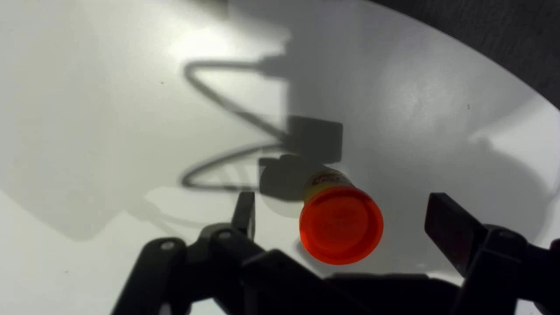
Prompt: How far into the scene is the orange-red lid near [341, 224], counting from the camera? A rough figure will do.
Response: 20 centimetres.

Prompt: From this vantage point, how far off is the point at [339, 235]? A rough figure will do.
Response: That's 20 centimetres.

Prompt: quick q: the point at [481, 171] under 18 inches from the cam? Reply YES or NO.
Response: YES

